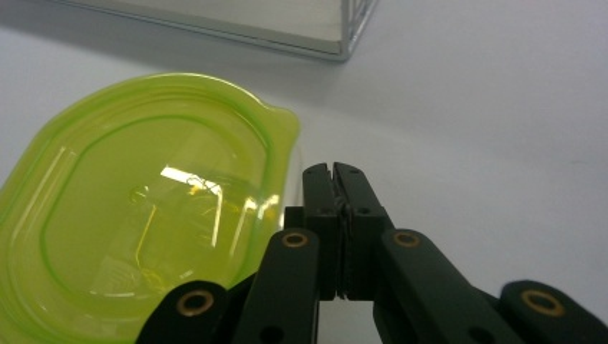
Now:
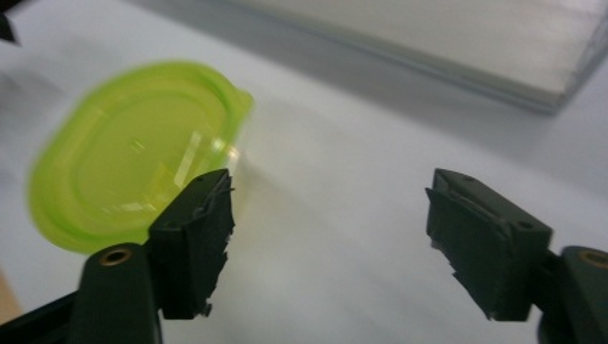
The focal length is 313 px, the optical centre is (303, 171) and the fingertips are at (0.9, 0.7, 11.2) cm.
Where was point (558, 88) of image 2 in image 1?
[337, 37]
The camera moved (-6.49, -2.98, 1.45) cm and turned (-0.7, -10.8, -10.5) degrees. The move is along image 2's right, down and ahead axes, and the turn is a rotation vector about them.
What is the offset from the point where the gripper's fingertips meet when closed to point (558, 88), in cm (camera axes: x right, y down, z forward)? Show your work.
Same point in image 1: (337, 37)
Lens distortion: small
Corrected for the turn = (337, 37) rotated by (0.7, 10.8, 10.5) degrees = (425, 40)
Parallax in x = 425 - 558 = -133 px
Pixels from centre = 425 - 303 = 122 px
Depth = (focal length * move right - pixels from centre * move ahead) / parallax = (313 * (-6.49) - 122 * 1.45) / (-133) = (-2031.37 - 176.9) / (-133) = -2208.27 / (-133) = 16.6 cm
Right of the camera: about 13.7 cm
Down from the camera: about -4.5 cm
Offset = (right, down, depth) - fingertips = (13.7, -4.5, 16.6) - (0.9, 0.7, 11.2) = (12.8, -5.2, 5.4) cm
Is that point where the fingertips would close? no
